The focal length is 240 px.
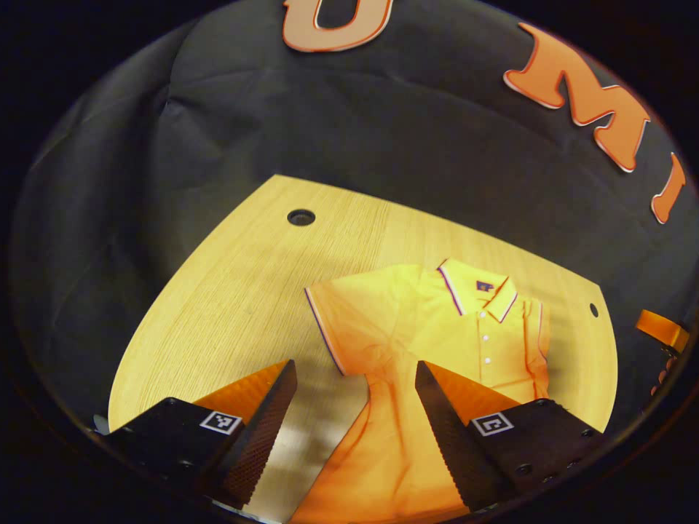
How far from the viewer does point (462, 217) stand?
50.0 centimetres

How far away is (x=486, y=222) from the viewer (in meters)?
0.48

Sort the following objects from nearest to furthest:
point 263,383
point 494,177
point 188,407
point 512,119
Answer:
point 188,407, point 263,383, point 512,119, point 494,177

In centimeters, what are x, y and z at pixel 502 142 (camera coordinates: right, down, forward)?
(29.0, -26.5, 31.8)

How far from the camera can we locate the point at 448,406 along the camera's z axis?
85 mm

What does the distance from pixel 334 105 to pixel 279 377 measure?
49.3cm

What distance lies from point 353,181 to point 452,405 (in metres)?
0.52

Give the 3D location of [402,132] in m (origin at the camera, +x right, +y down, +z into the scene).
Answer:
(0.099, -0.286, 0.377)

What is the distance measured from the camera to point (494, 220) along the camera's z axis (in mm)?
466

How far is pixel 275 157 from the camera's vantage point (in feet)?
1.61

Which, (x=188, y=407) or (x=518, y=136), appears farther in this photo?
(x=518, y=136)

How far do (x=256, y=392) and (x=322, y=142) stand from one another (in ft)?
1.67

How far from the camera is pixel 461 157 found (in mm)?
382

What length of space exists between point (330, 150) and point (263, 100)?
20.8 cm

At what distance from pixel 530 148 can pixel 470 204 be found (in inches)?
8.46

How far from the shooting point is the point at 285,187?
1.619ft

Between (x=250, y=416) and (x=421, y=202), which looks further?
(x=421, y=202)

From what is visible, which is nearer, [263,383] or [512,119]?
[263,383]

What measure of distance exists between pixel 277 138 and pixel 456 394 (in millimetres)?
577

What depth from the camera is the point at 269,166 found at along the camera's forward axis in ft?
1.68

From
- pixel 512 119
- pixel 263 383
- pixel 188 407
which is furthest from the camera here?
pixel 512 119

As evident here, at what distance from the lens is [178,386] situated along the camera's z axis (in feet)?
0.60

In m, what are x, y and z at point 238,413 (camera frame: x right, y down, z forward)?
(-0.052, 0.078, 0.076)
